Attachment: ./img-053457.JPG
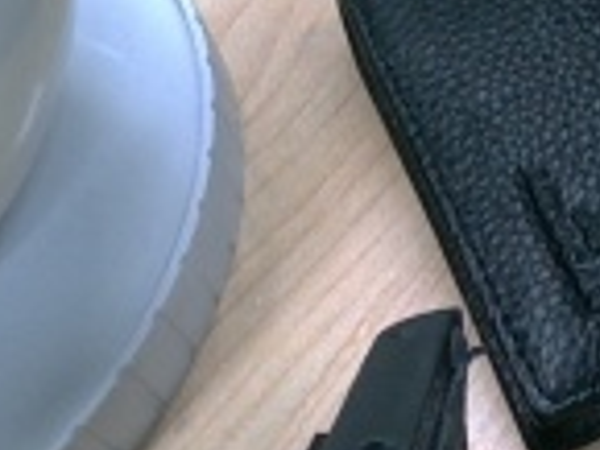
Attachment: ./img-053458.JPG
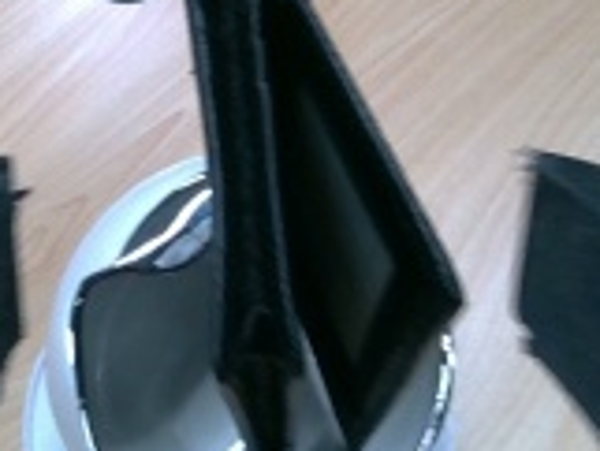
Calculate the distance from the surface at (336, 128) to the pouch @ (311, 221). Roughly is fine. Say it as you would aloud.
four centimetres
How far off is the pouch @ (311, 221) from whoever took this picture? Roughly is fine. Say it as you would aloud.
nineteen centimetres
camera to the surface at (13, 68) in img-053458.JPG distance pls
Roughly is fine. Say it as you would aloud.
forty-four centimetres
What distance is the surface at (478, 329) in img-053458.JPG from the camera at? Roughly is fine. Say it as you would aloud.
thirty-six centimetres
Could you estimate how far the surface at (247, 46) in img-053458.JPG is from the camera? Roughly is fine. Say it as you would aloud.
sixteen centimetres
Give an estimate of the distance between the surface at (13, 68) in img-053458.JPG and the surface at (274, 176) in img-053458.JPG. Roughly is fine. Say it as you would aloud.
thirty-five centimetres
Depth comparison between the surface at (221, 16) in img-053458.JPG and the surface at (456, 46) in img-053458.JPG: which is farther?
the surface at (456, 46) in img-053458.JPG
